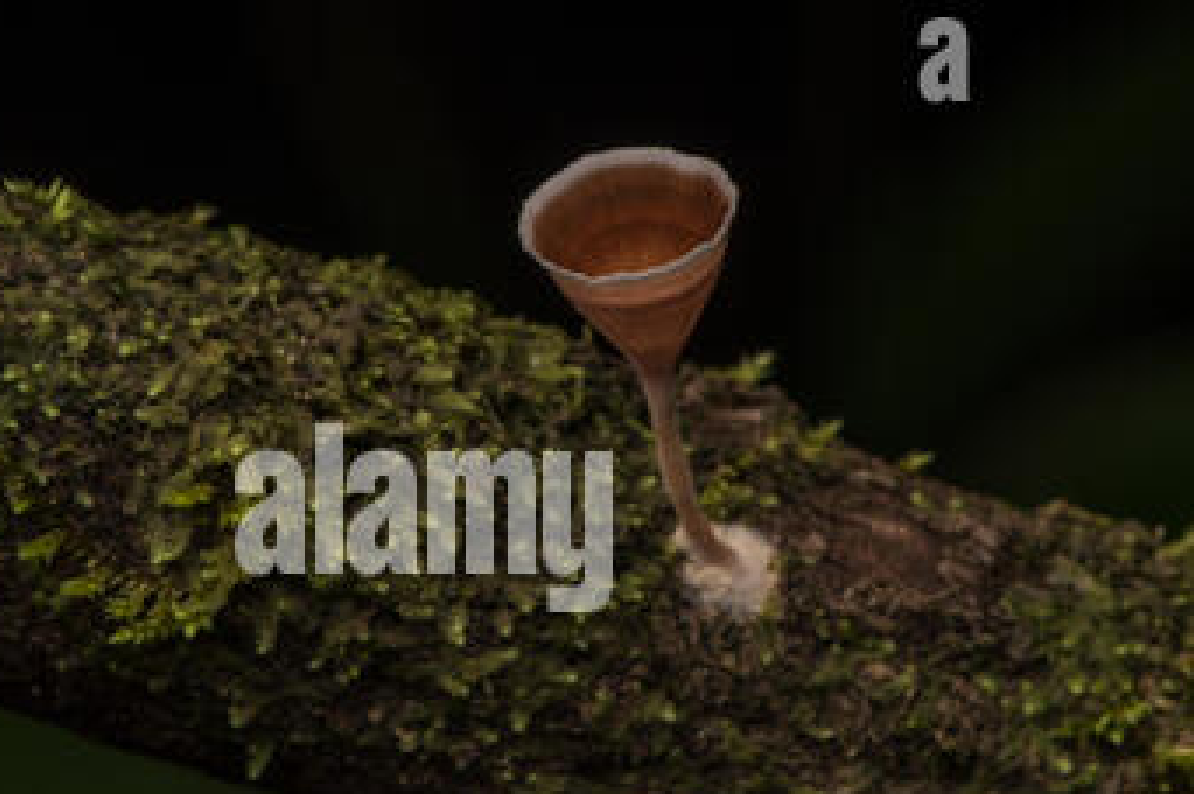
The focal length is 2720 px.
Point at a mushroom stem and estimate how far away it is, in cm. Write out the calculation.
Location: (681, 466)
Opposite edges: (639, 365), (716, 564)
Size in pixels = √((716 − 639)² + (564 − 365)²) = 213 px
Actual size ≈ 1.8 cm
Distance = focal length × actual size / size in pixels = 2720 × 1.8 / 213 = 23.0 cm
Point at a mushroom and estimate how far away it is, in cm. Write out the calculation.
Location: (653, 313)
Opposite edges: (607, 152), (733, 610)
Size in pixels = √((733 − 607)² + (610 − 152)²) = 475 px
Actual size ≈ 3.9 cm
Distance = focal length × actual size / size in pixels = 2720 × 3.9 / 475 = 22.3 cm
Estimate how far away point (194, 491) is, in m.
0.23
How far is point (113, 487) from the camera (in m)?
0.23
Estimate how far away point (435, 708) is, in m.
0.24
